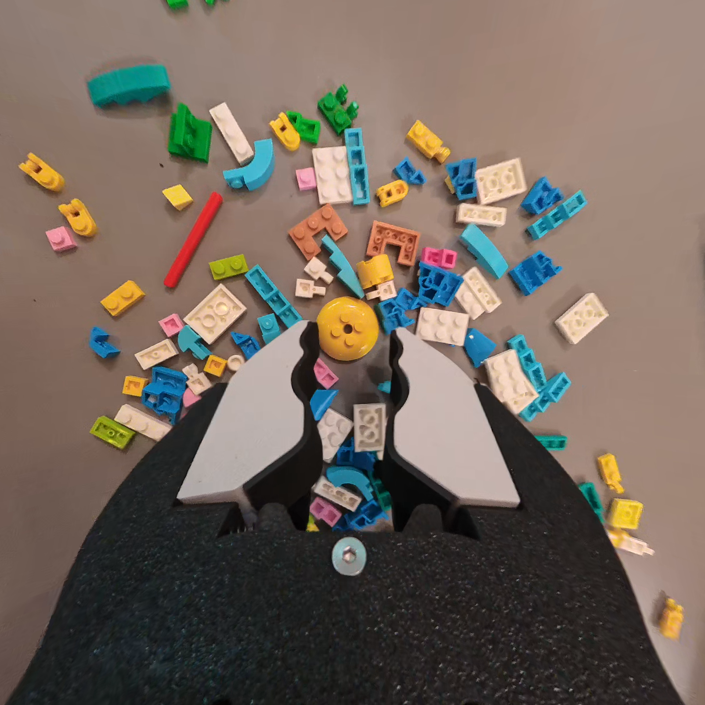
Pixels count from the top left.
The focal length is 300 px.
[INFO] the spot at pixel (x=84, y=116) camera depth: 0.127 m
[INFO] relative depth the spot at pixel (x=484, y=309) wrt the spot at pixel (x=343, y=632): 0.112 m
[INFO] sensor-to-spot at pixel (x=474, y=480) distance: 0.066 m
